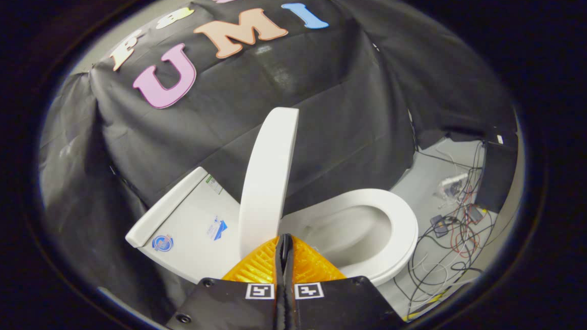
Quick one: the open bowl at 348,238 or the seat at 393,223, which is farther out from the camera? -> the open bowl
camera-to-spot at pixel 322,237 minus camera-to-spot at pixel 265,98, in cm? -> approximately -15.0 centimeters
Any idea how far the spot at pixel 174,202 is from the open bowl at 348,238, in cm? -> approximately 46.0 centimeters
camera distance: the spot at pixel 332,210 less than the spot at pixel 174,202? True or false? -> false
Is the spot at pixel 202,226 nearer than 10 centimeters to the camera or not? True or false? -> false
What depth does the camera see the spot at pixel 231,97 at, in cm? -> approximately 56.2 centimeters
